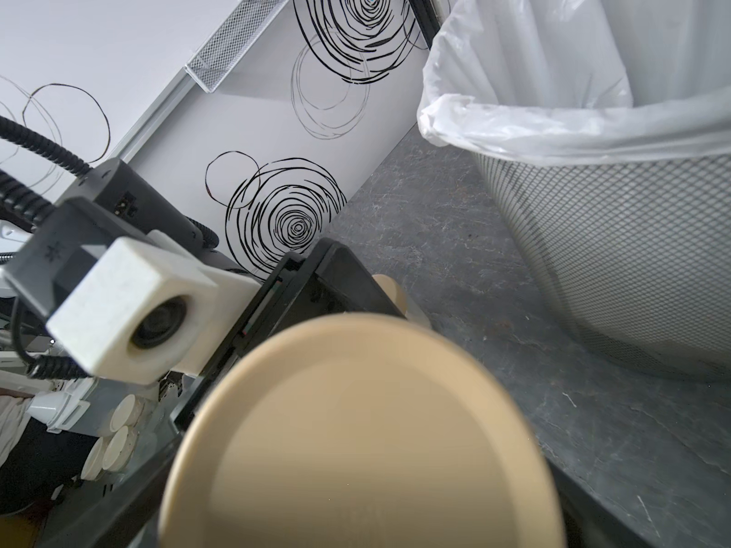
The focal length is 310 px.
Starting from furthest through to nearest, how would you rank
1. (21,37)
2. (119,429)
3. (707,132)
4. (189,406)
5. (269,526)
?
(119,429), (21,37), (189,406), (707,132), (269,526)

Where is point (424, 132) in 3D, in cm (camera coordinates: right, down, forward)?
(3.6, -8.2, 19.3)

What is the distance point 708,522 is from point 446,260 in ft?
1.109

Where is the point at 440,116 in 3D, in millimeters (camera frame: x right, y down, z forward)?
(41, -81, 172)

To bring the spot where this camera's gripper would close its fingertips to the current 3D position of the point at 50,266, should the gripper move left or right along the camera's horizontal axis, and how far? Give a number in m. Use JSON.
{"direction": "left", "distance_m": 0.080}

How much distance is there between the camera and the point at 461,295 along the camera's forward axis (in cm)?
44.6

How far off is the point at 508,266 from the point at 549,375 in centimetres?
14.2

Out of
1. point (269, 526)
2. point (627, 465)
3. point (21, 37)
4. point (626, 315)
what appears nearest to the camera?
point (269, 526)

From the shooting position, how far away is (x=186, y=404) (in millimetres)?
138

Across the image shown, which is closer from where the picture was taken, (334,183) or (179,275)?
(179,275)

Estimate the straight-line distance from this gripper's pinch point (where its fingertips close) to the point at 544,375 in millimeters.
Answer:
317

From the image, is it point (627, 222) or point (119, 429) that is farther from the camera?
point (119, 429)

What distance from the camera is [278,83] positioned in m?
0.642

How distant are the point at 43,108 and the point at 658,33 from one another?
0.804 meters

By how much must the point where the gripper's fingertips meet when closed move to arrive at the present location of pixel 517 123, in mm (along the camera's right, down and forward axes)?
(70, -111, 41)

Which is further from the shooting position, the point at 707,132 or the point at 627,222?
the point at 627,222

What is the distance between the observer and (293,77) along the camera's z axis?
65.4cm

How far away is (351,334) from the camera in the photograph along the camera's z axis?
69 millimetres

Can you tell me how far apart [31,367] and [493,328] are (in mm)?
409

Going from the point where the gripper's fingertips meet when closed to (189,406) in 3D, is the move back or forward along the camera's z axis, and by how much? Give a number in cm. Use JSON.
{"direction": "forward", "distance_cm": 4.3}

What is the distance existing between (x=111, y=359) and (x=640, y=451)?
0.377 meters

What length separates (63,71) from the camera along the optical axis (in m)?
0.474

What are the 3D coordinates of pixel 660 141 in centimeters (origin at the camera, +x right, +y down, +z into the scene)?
(9.8, -4.1, 10.9)

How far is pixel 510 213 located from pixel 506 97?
103 mm

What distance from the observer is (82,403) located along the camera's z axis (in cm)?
66.1

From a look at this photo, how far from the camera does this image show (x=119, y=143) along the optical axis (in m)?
0.536

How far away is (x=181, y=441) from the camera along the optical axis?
85 millimetres
